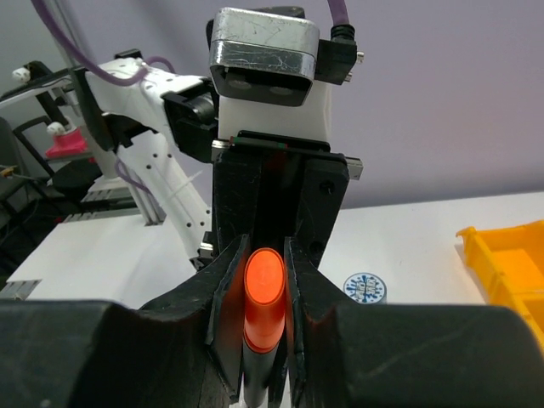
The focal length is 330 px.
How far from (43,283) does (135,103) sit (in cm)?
59.3

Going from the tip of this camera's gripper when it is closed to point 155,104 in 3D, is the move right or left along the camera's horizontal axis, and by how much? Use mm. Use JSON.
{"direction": "left", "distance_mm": 107}

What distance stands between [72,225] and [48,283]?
0.211m

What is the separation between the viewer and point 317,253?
172 mm

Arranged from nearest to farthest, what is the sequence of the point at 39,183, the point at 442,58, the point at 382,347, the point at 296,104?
the point at 382,347 → the point at 296,104 → the point at 442,58 → the point at 39,183

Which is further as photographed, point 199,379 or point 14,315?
point 199,379

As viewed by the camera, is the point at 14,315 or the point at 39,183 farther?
the point at 39,183

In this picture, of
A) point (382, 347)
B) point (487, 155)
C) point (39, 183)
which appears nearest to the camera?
point (382, 347)

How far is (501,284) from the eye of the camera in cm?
46.2

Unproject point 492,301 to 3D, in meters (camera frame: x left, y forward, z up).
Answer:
(-0.323, 0.500, -0.151)

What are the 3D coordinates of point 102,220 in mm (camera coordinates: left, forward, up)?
(473, 886, -51)

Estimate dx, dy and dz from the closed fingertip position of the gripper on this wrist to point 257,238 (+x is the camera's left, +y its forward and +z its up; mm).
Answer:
(5, 25, 0)

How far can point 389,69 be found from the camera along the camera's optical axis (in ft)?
2.063

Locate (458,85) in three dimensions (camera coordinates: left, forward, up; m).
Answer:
(-0.348, 0.641, 0.225)

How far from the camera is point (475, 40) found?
1.948 feet

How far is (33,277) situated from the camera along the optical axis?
0.745 m

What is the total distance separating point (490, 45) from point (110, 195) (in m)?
1.009

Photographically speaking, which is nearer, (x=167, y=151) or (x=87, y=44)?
(x=167, y=151)

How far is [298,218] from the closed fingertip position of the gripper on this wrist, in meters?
0.025

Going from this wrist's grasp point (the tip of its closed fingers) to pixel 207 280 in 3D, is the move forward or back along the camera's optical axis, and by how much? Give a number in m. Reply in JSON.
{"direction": "back", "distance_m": 0.056}

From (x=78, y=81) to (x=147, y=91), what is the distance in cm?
14.7

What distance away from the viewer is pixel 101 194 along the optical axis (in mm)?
1011

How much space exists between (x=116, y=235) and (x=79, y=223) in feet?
0.536

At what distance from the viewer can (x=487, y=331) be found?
3.2 centimetres

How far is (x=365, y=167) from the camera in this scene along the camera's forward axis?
2.474ft

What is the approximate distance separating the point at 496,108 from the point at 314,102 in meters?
0.673

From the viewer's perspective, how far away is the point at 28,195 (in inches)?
105.81
